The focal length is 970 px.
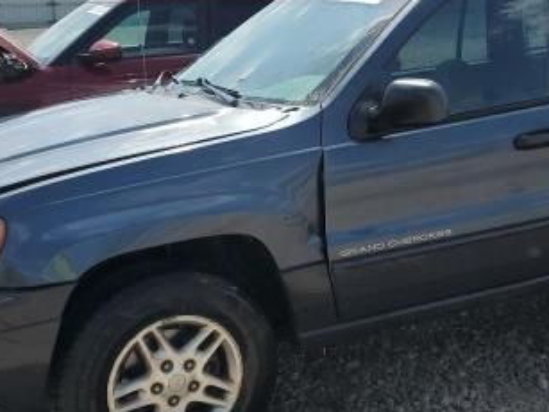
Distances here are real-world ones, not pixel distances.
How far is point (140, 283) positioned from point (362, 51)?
1271 mm

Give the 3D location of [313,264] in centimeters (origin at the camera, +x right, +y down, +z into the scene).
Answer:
(15, 22, 366)

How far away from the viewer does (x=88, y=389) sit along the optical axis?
3382 mm

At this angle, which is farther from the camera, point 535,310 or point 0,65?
point 0,65

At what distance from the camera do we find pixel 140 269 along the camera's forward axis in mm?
3524

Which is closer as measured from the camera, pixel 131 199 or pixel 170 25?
pixel 131 199

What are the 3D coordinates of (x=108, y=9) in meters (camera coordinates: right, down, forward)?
(-1.30, -1.54, 7.81)

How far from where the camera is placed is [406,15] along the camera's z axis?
3892 millimetres

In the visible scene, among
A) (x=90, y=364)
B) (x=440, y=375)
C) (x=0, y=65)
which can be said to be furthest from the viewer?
(x=0, y=65)

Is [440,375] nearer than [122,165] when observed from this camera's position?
No

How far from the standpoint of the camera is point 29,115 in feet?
14.3

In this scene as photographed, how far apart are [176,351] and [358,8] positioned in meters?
1.69

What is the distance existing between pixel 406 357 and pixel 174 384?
58.6 inches

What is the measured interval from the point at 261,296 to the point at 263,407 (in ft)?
1.42

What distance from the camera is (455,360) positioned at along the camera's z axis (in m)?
4.55

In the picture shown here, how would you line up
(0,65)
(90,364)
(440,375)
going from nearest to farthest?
1. (90,364)
2. (440,375)
3. (0,65)

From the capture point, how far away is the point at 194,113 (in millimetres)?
3945

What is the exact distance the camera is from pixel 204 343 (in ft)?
11.7

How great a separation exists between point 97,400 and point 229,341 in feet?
1.65

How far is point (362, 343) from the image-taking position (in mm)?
4810

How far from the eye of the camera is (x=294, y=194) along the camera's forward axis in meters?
3.59

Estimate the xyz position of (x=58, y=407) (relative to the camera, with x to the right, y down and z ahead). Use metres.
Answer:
(-0.74, 0.69, 3.42)

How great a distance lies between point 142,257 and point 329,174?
75 cm
